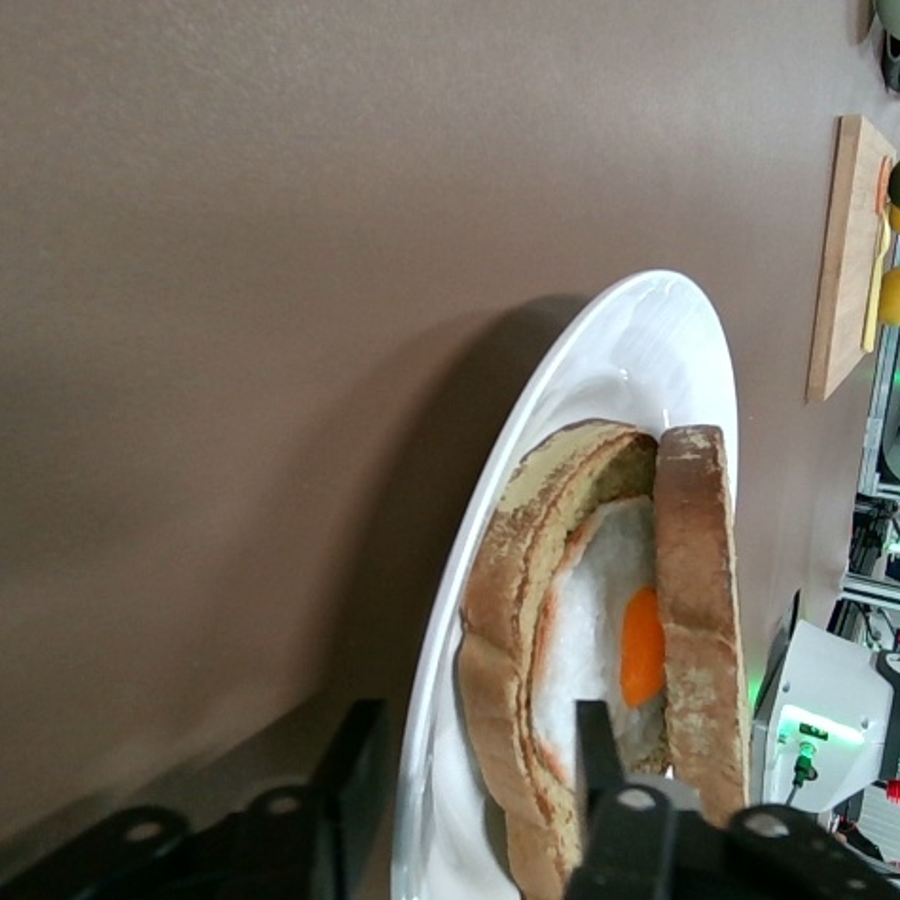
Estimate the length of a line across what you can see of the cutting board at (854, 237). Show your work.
True size ≈ 23.5 cm
Endpoints: (836, 386), (869, 121)
Apparent size = √((869 - 836)² + (386 - 121)²) = 267 px
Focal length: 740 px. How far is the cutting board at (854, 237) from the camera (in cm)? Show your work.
Distance = focal length × true size / apparent size = 740 × 23.5 / 267 = 65.1 cm
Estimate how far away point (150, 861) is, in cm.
10.2
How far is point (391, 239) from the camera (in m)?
0.152
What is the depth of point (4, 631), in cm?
9.8
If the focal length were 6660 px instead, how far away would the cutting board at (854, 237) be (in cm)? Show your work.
Distance = focal length × true size / apparent size = 6660 × 23.5 / 267 = 586.2 cm
